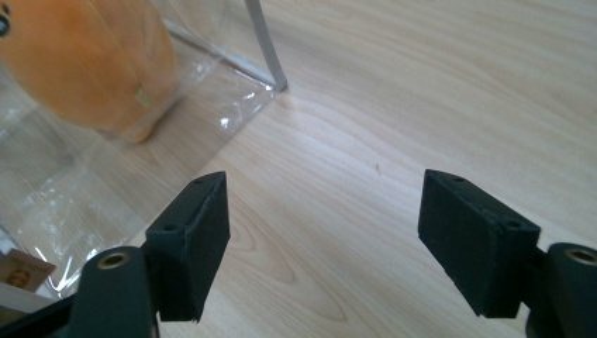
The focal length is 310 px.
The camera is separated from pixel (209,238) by 80 mm.
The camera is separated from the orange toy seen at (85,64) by 199 mm.
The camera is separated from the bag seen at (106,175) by 262 mm.
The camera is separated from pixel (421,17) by 300 mm.
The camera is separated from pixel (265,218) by 226 mm.
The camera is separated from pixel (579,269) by 59 mm.
